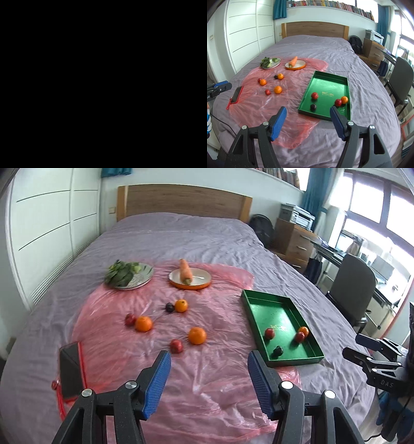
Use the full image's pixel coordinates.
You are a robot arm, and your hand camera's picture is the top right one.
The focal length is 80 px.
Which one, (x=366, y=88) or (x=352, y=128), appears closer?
(x=352, y=128)

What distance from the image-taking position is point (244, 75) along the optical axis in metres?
0.540

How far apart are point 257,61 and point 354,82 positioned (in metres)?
0.957

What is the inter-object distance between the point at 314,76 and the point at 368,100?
1.225ft

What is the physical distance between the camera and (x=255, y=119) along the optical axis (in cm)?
27.8

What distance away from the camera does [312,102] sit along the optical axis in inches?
14.41

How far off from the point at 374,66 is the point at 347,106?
175.5 cm

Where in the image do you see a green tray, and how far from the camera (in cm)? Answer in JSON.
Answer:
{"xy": [330, 84], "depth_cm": 46.4}

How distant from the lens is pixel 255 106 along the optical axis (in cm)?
33.1

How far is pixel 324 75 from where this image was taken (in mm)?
509

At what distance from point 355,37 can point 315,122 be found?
192.9 cm

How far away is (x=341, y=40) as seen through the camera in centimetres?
128.0

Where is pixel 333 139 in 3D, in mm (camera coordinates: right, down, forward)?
(90, 190, 229)

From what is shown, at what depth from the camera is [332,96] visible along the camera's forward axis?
39.2 cm

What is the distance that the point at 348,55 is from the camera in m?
0.905

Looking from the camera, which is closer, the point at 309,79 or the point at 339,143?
the point at 339,143

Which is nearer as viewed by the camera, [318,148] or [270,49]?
[318,148]

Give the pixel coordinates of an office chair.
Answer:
[399,82]

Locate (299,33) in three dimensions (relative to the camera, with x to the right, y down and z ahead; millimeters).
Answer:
(-210, -1233, 1525)

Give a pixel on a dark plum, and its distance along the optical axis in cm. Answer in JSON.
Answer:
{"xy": [313, 106], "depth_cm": 32.7}
